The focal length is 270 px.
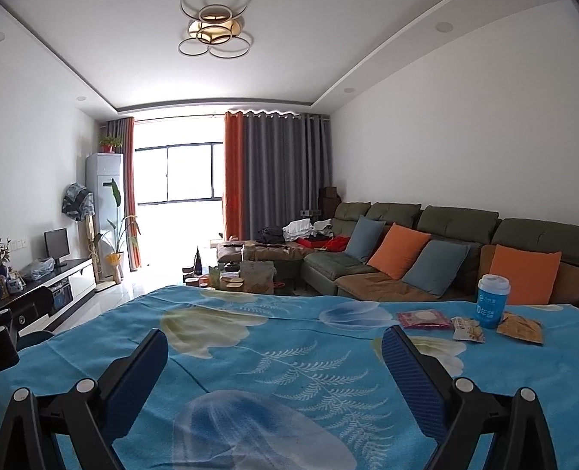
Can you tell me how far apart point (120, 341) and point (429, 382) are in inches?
14.31

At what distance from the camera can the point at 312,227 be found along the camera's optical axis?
10.454ft

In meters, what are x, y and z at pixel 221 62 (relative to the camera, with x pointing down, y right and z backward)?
(-1.809, -0.665, -2.248)

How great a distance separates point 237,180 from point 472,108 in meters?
3.104

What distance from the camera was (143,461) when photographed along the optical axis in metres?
0.115

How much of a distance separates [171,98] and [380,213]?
117.60 inches

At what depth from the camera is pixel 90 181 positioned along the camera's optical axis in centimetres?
273.1

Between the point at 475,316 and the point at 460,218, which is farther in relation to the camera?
the point at 460,218

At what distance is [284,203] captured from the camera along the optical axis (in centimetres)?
394.1

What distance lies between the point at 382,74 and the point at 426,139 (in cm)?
99.3

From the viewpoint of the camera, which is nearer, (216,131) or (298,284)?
(298,284)

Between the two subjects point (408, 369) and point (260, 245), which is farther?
point (260, 245)

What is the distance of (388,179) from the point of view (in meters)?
2.635

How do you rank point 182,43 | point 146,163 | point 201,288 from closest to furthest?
point 201,288 → point 182,43 → point 146,163

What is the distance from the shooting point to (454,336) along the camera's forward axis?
0.968 ft

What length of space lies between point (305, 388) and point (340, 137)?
3873mm

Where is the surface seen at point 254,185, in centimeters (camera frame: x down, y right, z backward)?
(-72.3, -50.9, -379.0)

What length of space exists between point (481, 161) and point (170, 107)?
3.643 meters

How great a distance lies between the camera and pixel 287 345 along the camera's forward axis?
0.313 metres

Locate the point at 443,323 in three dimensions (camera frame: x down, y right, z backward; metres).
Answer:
(0.129, 0.238, -0.340)

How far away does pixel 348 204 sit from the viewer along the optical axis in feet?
10.317

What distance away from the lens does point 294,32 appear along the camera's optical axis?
1.789 meters

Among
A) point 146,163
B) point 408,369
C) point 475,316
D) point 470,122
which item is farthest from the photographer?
point 146,163
